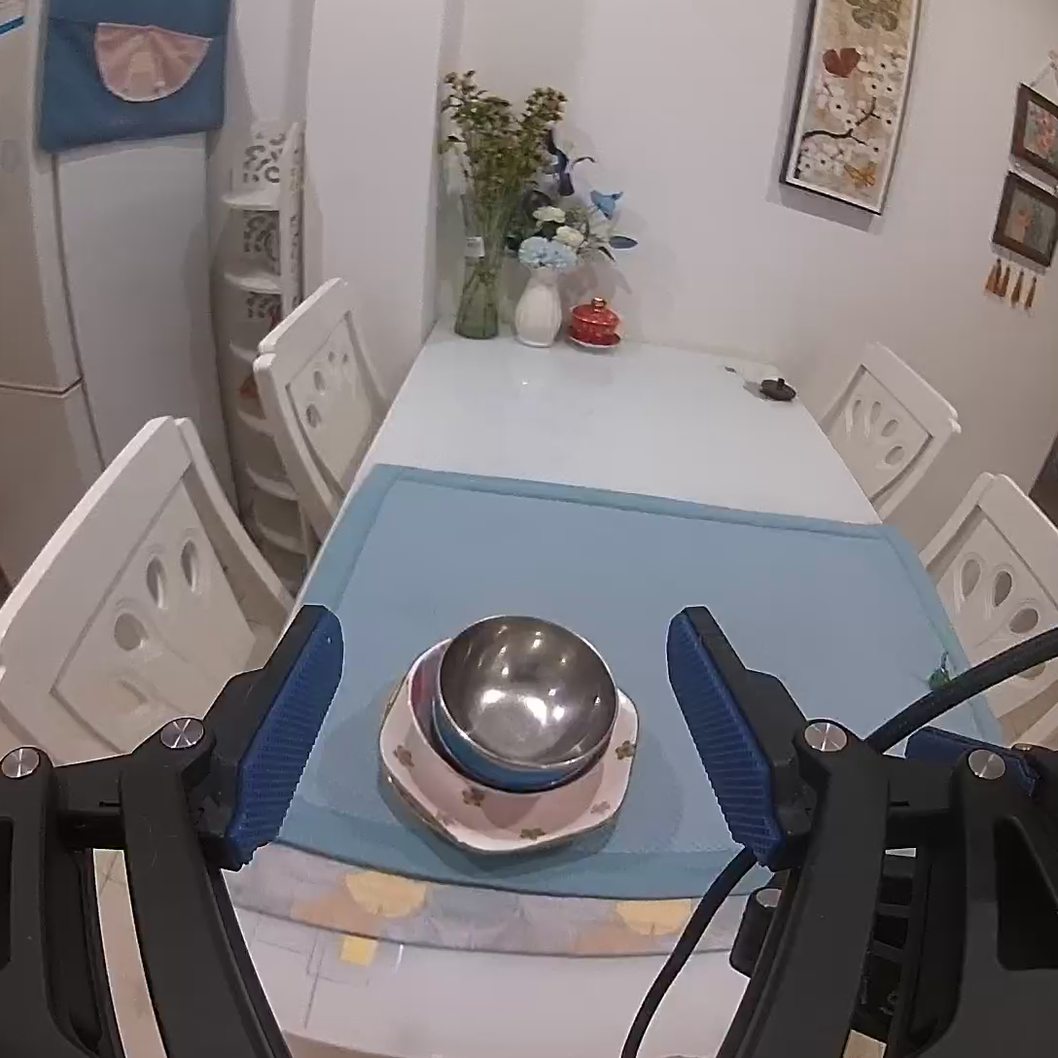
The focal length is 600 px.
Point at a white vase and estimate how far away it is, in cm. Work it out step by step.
Position in the image: (541, 313)
Edges: (538, 267), (538, 346)
Size in the image = 346 - 267 = 79 px
Real size ≈ 15.9 cm
Distance from the camera = focal length * real size / size in the image = 600 * 15.9 / 79 = 120.8 cm
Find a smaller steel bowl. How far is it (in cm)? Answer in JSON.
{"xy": [524, 704], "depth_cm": 37.8}
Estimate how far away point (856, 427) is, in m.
1.054
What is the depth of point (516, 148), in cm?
102.7
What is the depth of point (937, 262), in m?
1.084
